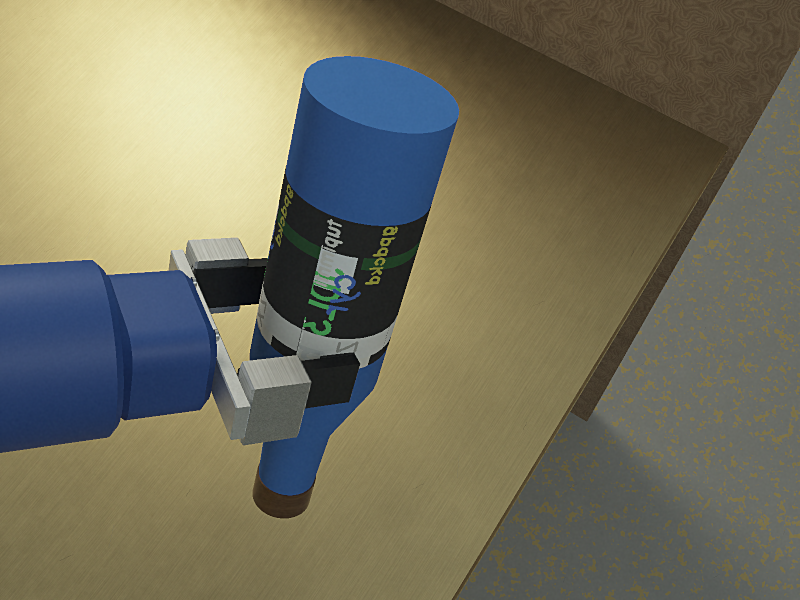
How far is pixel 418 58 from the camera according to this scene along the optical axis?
87.6 cm

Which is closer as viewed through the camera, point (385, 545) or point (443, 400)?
point (385, 545)

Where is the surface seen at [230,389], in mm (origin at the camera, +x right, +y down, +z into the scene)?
(-65, 35, 371)

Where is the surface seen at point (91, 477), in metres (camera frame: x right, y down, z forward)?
(-0.224, 0.129, 0.697)

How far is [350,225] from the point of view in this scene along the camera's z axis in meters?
0.362

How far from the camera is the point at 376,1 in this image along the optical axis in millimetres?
906

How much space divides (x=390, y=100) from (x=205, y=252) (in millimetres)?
119

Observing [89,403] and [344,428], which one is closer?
[89,403]

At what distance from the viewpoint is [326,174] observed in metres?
0.353

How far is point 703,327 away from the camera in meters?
1.536

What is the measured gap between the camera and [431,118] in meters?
0.354

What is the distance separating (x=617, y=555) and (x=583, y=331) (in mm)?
723

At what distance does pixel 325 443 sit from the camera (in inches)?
18.24

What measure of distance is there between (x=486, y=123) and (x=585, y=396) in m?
0.654

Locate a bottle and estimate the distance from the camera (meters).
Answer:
[345,240], 0.366 meters

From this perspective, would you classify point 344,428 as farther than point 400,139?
Yes

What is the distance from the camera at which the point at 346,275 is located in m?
0.375

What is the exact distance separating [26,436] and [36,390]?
0.071ft
